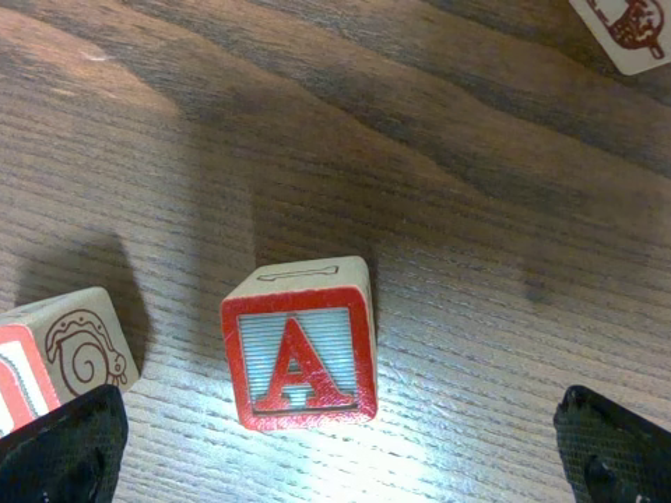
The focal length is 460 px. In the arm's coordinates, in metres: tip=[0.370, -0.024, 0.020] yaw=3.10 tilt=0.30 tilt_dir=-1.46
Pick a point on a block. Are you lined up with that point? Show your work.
Block: at (298, 319)
Spot straight below the gripper: (333, 412)
Gap right in the image ≈ -0.008 m
Gap up in the image ≈ 0.021 m
Image right, in the arm's axes = (cos(yaw), sin(yaw)) = (cos(3.10), sin(3.10)) = (-0.999, 0.042)
Image up, in the arm's axes = (-sin(yaw), cos(yaw)) = (-0.042, -0.999)
Move = gap right · image right + gap up · image up = -0.008 · (-0.999, 0.042) + 0.021 · (-0.042, -0.999) = (0.007, -0.021) m
Target = tip + move = (0.370, -0.024) + (0.007, -0.021) = (0.377, -0.045) m
Distance to move = √(0.007² + (-0.021)²) = 0.022 m
Lined up (within 0.02 m)? 0.022 ≥ 0.02, so no
